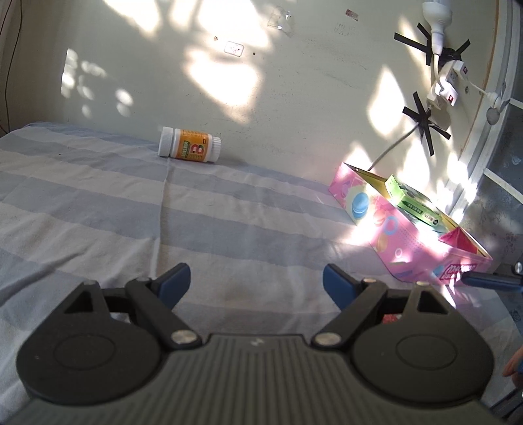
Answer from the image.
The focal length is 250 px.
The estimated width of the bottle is 51 millimetres.
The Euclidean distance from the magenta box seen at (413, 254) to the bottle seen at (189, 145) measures 381 millimetres.
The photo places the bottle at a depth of 392 millimetres.
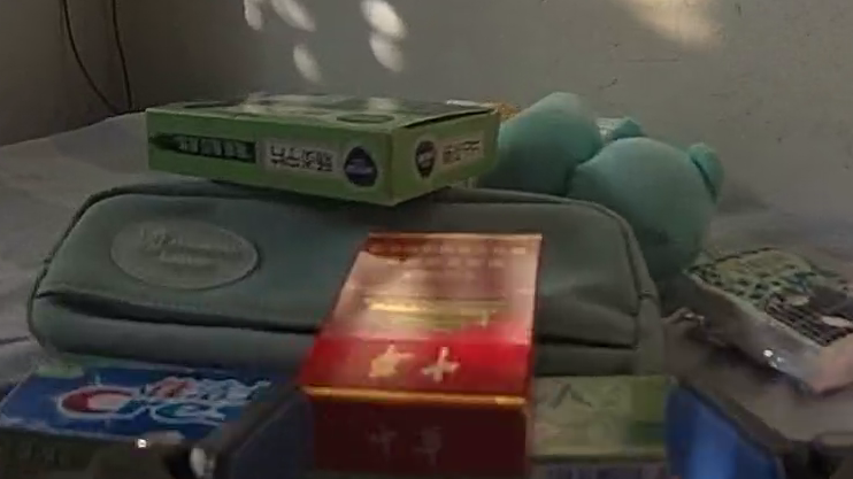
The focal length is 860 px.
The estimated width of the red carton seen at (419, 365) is 57 millimetres.
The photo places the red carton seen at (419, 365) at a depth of 210 millimetres.
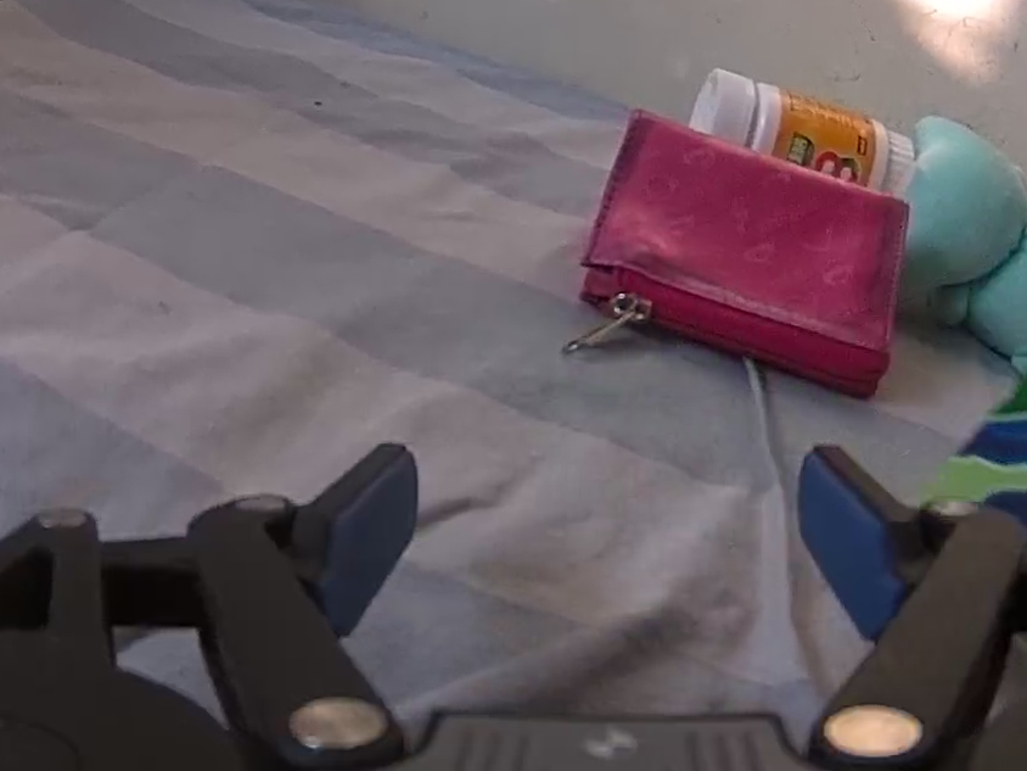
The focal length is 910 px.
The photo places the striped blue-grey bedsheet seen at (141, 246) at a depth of 238 millimetres.
